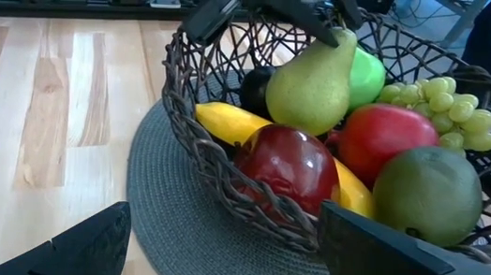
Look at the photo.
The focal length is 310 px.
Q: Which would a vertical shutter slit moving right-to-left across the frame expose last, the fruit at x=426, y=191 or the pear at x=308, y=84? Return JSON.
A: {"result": "the pear"}
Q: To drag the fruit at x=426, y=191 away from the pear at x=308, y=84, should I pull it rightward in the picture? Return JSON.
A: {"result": "yes"}
